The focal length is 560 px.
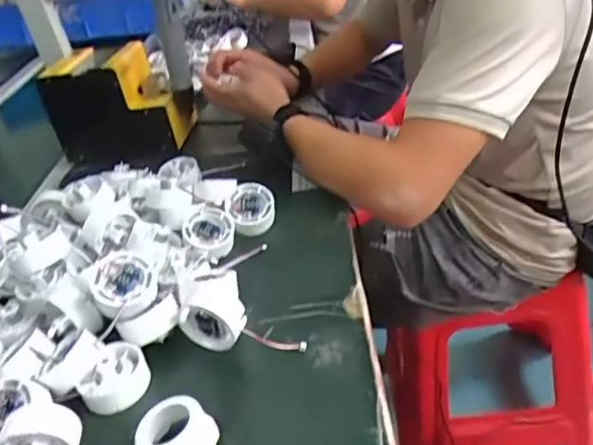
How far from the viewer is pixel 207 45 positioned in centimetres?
115.6

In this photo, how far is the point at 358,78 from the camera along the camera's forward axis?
1419 mm

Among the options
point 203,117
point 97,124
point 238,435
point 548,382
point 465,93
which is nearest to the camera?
point 238,435

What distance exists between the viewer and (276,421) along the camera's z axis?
424mm

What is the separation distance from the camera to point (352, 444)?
15.26 inches

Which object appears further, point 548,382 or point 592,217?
point 548,382

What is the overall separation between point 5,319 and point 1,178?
6.117 feet

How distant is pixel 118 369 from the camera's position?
467mm

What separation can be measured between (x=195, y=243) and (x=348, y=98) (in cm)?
94.9

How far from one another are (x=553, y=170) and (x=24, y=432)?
656 mm

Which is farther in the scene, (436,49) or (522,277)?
(522,277)

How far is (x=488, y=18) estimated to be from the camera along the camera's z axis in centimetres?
56.3

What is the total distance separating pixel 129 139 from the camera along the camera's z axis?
83.7 cm

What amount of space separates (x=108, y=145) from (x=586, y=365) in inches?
34.77

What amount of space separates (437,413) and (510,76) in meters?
0.606

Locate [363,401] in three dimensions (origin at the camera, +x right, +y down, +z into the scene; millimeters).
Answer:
(49, 129, 411)

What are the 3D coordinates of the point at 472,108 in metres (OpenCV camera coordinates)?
(0.175, -0.114, 0.551)

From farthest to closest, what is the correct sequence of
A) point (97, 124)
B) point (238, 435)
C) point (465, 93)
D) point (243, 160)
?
point (97, 124) > point (243, 160) > point (465, 93) > point (238, 435)

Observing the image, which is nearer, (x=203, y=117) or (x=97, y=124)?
(x=97, y=124)

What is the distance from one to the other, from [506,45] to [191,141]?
50.6 cm

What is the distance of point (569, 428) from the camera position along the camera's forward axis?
3.239 ft

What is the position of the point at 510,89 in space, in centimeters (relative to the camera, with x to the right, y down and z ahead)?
(22.1, -13.8, 57.1)

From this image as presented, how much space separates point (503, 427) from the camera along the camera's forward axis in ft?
3.247
